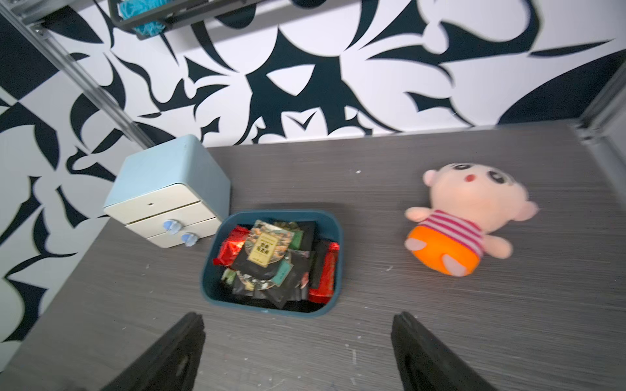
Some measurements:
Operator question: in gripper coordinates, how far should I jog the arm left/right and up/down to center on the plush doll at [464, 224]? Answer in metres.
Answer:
0.228 metres to the right, 0.084 metres down
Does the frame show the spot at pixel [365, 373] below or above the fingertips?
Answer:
below
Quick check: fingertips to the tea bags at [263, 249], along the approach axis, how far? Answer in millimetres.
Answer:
236 millimetres
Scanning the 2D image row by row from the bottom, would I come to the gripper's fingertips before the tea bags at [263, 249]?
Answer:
yes
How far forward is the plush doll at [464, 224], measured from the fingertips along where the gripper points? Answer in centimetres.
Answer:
20.3 centimetres
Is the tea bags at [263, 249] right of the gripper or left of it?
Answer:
left
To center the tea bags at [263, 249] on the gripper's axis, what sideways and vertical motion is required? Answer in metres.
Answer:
0.071 metres to the left, 0.155 metres down
